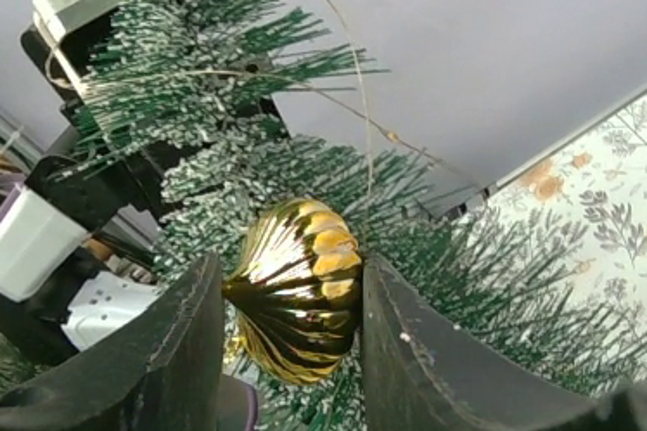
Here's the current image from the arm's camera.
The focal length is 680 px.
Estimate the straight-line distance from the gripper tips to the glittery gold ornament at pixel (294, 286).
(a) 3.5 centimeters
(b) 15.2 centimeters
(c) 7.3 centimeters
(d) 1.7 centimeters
d
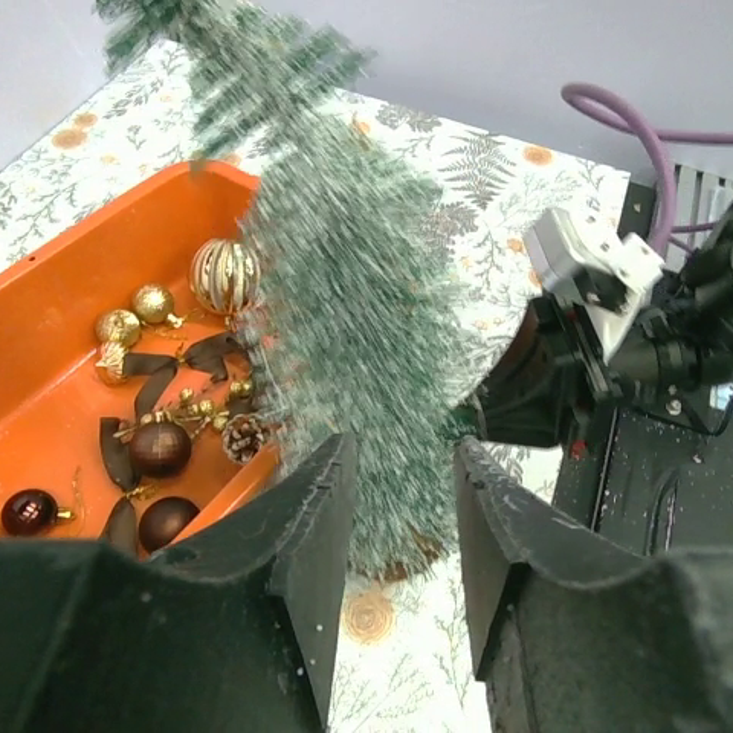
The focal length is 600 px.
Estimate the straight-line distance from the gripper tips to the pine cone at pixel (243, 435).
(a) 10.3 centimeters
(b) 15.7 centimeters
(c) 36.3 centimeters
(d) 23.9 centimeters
c
